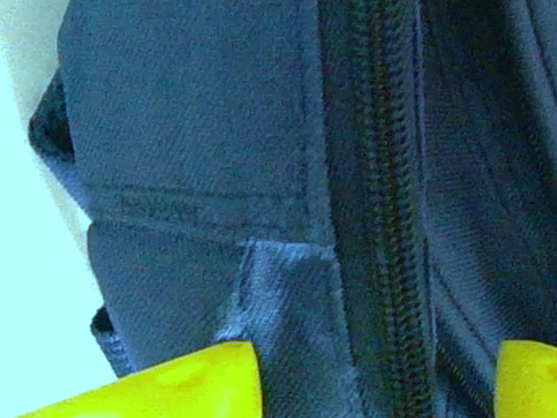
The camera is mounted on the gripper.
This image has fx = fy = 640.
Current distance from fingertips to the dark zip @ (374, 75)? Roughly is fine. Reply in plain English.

Close to 0.05 metres.

